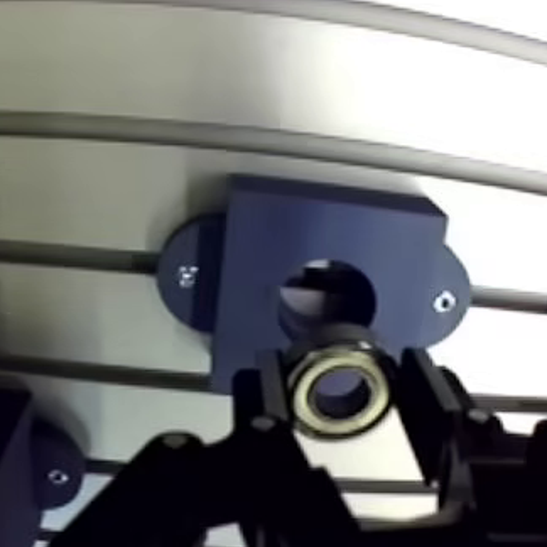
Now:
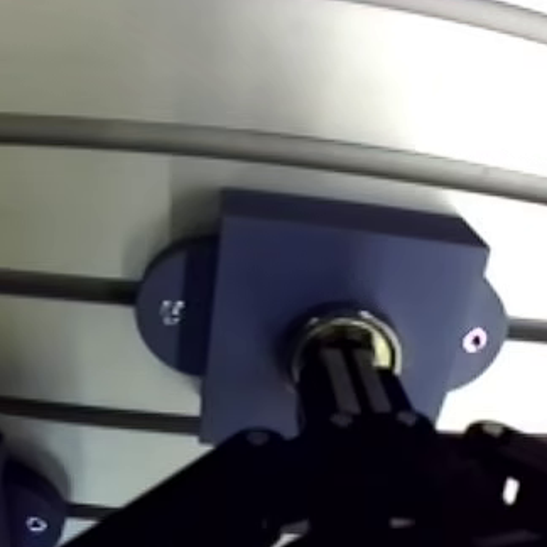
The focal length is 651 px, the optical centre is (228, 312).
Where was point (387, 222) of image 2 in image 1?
[361, 199]
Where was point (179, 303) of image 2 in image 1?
[193, 268]
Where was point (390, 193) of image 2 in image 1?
[365, 178]
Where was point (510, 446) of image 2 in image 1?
on the gripper
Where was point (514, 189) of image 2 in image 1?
[470, 175]
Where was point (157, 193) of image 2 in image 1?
[174, 178]
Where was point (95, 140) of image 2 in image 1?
[122, 135]
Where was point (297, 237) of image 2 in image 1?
[288, 209]
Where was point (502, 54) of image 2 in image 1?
[455, 62]
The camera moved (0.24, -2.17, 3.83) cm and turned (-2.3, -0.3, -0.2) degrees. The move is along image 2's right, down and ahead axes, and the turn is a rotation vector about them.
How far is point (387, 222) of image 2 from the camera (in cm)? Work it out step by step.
Match in image 1: (361, 199)
Lens distortion: small
Corrected for the turn = (361, 199) rotated by (2.3, 0.3, 0.2) degrees = (366, 172)
Disparity in y = 172 - 222 = -50 px
Pixels from centre = 172 - 312 = -140 px
Depth = (focal length * move down - pixels from centre * move ahead) / disparity = (651 * (-2.17) - (-140) * 3.83) / (-50) = (-1412.67 - (-536.2)) / (-50) = -876.47 / (-50) = 17.5 cm
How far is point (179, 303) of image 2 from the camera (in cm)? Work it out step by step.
Match in image 1: (193, 268)
Lens distortion: small
Corrected for the turn = (193, 268) rotated by (2.3, 0.3, 0.2) degrees = (197, 242)
Disparity in y = 242 - 303 = -61 px
Pixels from centre = 242 - 312 = -70 px
Depth = (focal length * move down - pixels from centre * move ahead) / disparity = (651 * (-2.17) - (-70) * 3.83) / (-61) = (-1412.67 - (-268.1)) / (-61) = -1144.57 / (-61) = 18.8 cm
